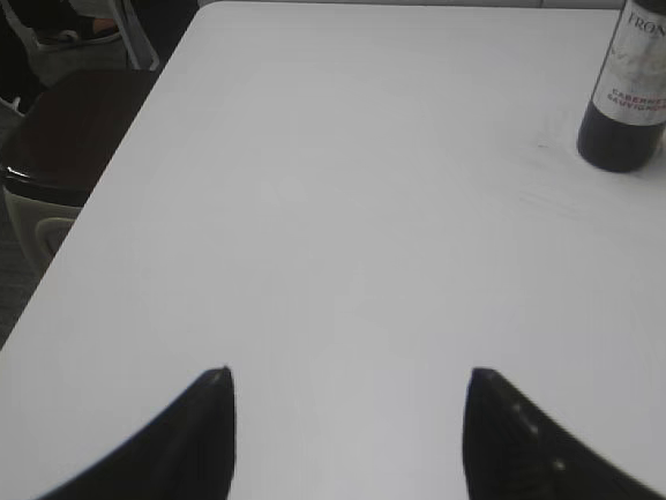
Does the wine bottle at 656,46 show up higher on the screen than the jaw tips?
Yes.

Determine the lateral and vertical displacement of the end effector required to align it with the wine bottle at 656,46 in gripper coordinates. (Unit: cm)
You'd move 20.2 centimetres right and 7.3 centimetres up.

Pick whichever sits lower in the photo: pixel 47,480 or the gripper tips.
Pixel 47,480 is lower in the photo.

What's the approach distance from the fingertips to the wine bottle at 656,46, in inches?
Estimated 11.6 inches.

